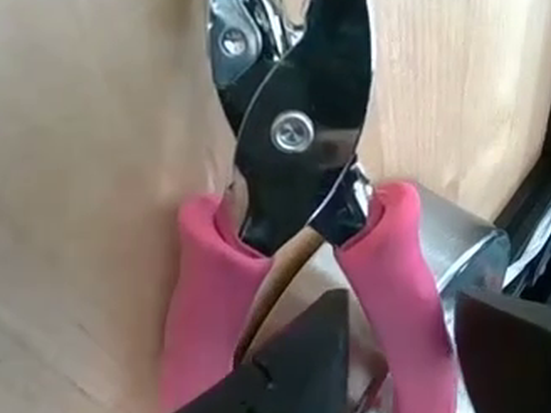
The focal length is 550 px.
Q: Tell me how far into the scene the pliers sits, measured from the camera. Answer in inches. A rough figure will do.
A: 3 in.
Q: right shift needed to reach the pliers?
A: No.
